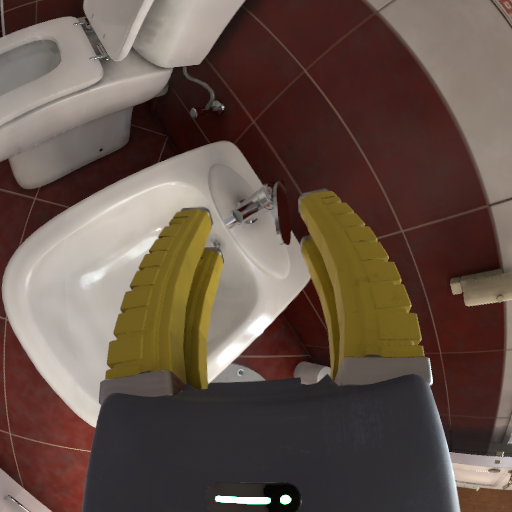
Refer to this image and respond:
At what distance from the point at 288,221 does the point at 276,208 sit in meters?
0.03

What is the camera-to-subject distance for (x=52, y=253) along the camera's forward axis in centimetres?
29.9

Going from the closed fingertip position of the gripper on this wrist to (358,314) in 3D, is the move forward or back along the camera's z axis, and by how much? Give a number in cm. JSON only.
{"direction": "back", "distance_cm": 7.8}

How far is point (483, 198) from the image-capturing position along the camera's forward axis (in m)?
0.29

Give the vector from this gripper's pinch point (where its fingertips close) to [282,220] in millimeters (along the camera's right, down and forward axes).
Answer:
(39, -41, 225)

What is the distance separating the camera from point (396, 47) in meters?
0.26

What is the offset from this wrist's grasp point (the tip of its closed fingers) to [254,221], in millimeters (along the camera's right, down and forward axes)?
(-4, -57, 349)

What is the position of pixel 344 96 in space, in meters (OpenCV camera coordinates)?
(0.171, -0.308, 0.381)

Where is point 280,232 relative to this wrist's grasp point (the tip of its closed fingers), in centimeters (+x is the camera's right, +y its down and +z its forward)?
(3.5, -2.2, 21.3)

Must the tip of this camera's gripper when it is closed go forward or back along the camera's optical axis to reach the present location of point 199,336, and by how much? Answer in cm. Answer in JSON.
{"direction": "back", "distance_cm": 4.0}

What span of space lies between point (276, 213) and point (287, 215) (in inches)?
0.76

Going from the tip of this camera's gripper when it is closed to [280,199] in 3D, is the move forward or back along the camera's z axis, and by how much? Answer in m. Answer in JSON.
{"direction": "forward", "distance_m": 0.240}

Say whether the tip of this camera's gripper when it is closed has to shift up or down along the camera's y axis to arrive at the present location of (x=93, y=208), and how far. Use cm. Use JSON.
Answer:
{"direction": "up", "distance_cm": 6.6}

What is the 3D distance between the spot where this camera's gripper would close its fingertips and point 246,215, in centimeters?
25.6

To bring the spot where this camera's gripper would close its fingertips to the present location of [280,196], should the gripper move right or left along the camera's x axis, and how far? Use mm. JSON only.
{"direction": "right", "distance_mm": 39}

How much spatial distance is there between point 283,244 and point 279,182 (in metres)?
0.12

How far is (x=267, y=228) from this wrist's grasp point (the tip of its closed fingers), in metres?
0.38

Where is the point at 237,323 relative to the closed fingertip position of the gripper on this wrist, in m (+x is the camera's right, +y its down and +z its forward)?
(-0.037, 0.142, 0.308)

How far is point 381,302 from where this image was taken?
0.223 feet

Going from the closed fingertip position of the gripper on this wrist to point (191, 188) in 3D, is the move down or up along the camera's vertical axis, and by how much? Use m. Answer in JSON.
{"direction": "up", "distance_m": 0.118}
